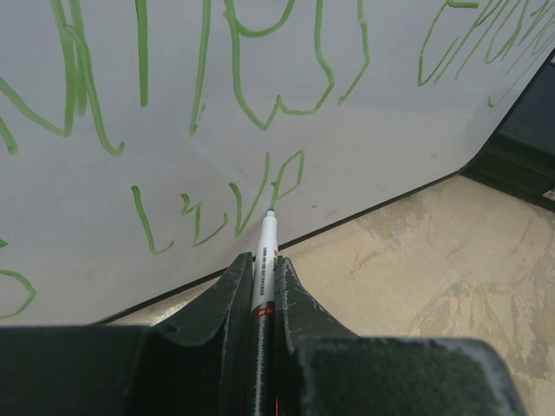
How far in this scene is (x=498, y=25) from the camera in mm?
168

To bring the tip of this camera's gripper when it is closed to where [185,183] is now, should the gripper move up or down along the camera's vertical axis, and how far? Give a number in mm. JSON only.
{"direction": "up", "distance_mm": 36}

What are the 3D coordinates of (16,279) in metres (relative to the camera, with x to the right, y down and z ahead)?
(-0.103, 0.026, 0.129)

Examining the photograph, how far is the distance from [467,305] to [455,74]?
0.611 ft

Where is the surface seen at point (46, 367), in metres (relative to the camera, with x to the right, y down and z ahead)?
(-0.022, 0.015, 0.032)

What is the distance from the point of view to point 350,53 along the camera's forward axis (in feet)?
0.439

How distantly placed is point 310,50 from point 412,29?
0.169ft

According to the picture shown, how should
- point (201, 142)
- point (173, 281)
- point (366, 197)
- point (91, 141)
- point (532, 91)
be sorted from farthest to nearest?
point (532, 91) → point (366, 197) → point (173, 281) → point (201, 142) → point (91, 141)

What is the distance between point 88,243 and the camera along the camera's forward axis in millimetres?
135

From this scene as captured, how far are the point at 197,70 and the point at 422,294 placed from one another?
241mm

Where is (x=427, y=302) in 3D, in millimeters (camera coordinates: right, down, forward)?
(114, 72, 267)

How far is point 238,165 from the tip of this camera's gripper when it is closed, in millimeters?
46

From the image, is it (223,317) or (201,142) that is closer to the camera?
(223,317)

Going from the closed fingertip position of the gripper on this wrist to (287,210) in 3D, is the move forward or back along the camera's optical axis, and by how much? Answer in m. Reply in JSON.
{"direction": "forward", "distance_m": 0.048}

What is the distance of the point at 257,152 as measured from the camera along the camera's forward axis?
0.148m

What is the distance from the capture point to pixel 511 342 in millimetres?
265

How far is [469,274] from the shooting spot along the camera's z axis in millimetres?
292

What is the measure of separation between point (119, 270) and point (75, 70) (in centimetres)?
9.6

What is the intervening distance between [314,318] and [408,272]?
8.62 inches

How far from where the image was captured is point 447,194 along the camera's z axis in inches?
13.38

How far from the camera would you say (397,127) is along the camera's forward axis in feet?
0.627

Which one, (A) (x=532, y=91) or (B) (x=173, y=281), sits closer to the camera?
(B) (x=173, y=281)

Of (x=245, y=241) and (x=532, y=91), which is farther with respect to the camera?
(x=532, y=91)

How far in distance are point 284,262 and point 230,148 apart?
52mm

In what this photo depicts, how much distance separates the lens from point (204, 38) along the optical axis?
101mm

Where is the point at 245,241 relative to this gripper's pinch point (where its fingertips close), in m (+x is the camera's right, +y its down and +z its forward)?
(-0.014, -0.007, 0.050)

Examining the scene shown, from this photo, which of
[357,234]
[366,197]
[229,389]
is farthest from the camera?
[357,234]
